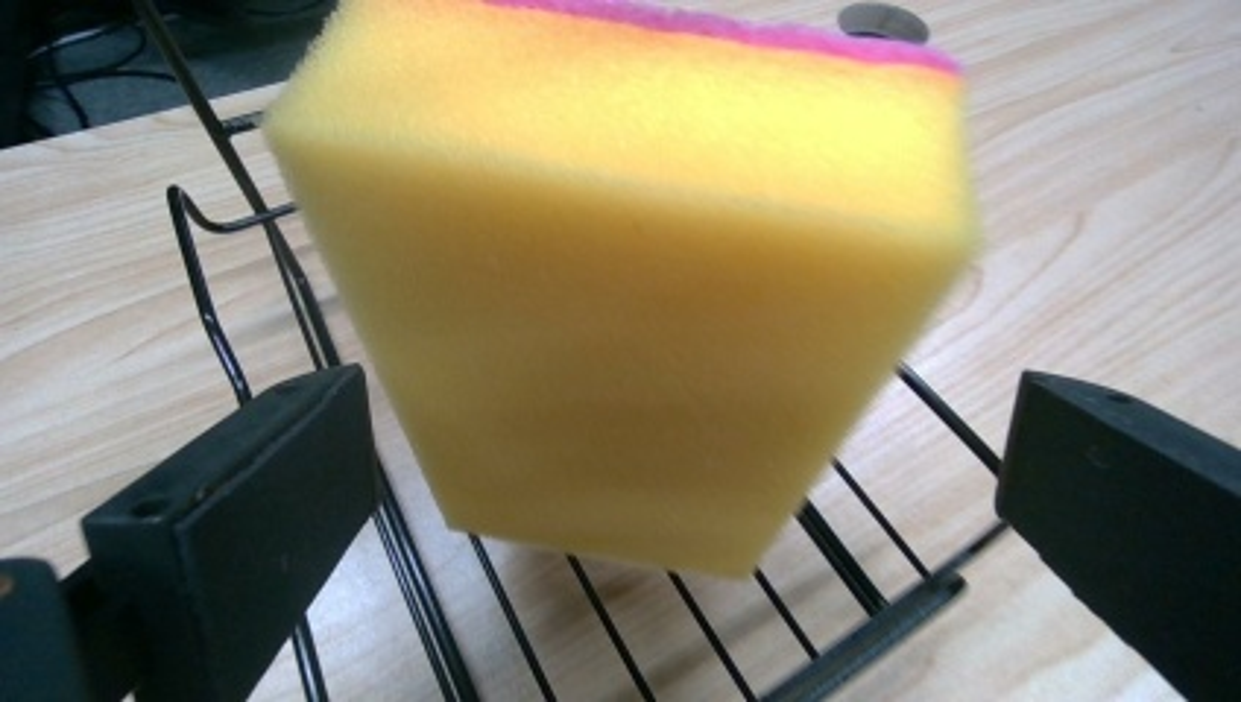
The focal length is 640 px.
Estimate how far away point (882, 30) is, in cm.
34.3
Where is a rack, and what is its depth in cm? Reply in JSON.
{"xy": [894, 609], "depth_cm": 13.4}
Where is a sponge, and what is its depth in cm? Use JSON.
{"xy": [636, 197], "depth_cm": 5.8}
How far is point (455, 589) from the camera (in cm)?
17.3
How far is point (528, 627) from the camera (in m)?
0.17
